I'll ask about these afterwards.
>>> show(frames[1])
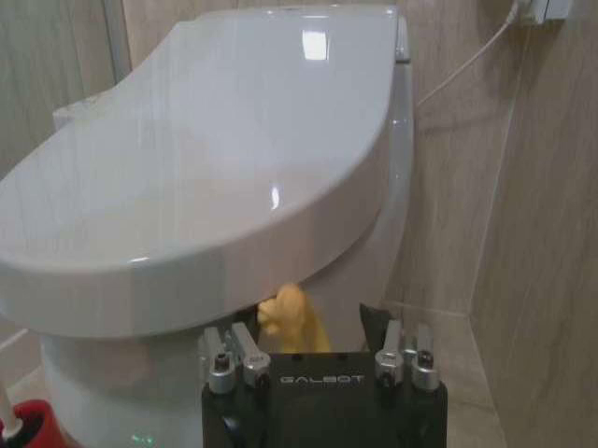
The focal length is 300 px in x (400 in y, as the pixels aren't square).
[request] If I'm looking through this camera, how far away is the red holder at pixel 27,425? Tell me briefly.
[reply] I'd say 54.3 centimeters.
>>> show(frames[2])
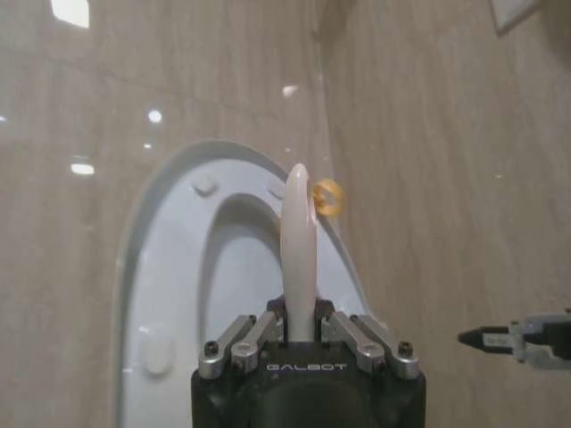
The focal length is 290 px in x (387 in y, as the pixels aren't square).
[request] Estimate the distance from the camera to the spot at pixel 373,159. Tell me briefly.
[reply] Roughly 88.6 centimeters.
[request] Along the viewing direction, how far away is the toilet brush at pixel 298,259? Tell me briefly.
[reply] 17.6 centimeters, roughly.
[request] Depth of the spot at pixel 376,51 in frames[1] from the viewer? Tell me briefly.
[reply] That's 37.5 centimeters.
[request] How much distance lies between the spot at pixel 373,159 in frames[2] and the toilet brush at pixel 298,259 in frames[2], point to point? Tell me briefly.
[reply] ~77.3 centimeters
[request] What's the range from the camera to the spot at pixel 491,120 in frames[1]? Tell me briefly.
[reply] Close to 64.1 centimeters.
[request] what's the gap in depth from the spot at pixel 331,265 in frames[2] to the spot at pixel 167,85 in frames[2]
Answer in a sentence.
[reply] The spot at pixel 167,85 in frames[2] is farther by 26.4 centimeters.
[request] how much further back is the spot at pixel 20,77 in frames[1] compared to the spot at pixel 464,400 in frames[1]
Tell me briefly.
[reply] 10.0 centimeters farther.
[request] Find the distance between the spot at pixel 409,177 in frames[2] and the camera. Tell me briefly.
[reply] About 77.3 centimeters from the camera.
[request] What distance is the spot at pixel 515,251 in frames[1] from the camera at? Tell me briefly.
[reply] Somewhere near 62.8 centimeters.
